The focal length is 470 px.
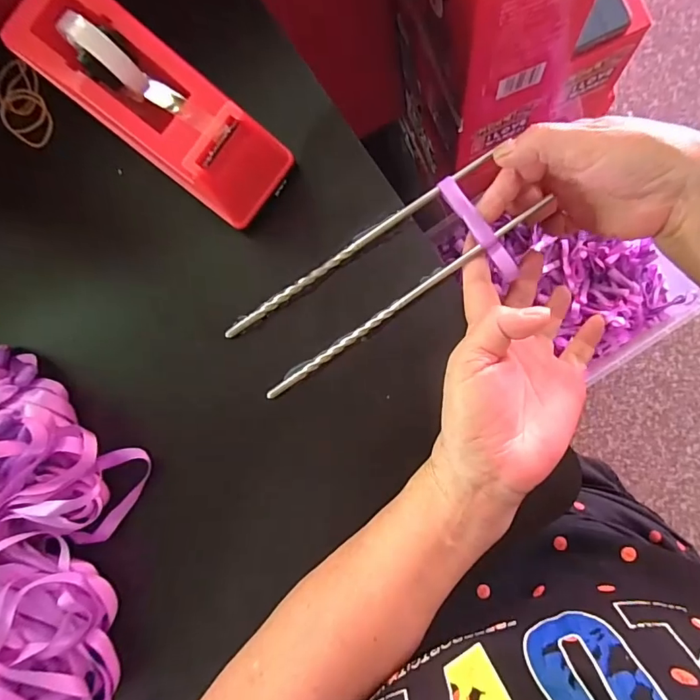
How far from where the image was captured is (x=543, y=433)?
247 mm

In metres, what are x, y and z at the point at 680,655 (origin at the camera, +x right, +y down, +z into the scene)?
(0.143, 0.132, 0.180)

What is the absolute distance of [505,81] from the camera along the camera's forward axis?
436mm

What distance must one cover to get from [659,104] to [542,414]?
3.800 feet

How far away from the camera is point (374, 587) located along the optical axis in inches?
9.78

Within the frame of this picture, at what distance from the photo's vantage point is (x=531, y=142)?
0.270 metres

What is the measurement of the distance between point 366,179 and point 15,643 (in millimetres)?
374

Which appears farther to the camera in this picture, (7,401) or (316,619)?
(7,401)

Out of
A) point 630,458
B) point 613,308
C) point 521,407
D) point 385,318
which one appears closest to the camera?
point 521,407

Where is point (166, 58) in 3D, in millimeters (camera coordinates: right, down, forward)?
(-100, -163, 288)

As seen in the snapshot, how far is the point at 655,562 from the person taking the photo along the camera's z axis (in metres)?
0.255

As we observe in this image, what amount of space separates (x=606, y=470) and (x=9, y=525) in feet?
1.542

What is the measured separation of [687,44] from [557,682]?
1384mm

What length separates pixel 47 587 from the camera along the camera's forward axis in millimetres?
328

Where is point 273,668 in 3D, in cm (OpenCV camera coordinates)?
(-4.0, 17.3, 24.9)

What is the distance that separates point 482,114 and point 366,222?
244mm

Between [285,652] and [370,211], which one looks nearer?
[285,652]

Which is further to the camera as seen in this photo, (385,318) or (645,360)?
(645,360)

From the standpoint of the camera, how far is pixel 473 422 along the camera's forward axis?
0.237 meters

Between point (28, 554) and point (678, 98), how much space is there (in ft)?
4.558

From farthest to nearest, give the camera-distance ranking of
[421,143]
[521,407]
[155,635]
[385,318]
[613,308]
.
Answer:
[421,143]
[613,308]
[155,635]
[385,318]
[521,407]

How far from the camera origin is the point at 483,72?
0.408 metres

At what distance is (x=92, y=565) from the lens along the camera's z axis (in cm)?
33.2
